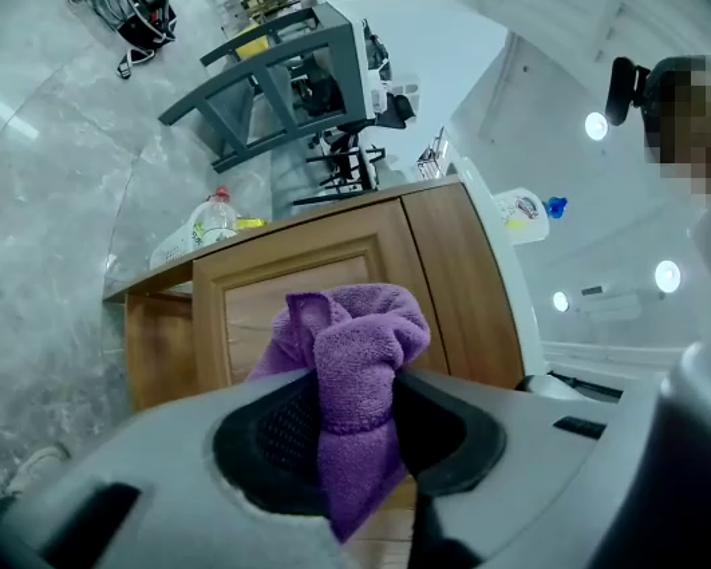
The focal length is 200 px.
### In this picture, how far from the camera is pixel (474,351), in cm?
The camera is 16.4 cm from pixel (474,351).

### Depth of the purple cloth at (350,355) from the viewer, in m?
Looks like 0.094 m.

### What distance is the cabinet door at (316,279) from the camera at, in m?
The camera is 0.205 m from the cabinet door at (316,279).

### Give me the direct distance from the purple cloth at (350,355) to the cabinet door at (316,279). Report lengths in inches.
I get 4.9 in.

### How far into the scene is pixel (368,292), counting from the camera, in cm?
About 11.4 cm.

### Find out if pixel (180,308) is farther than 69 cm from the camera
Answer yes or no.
No

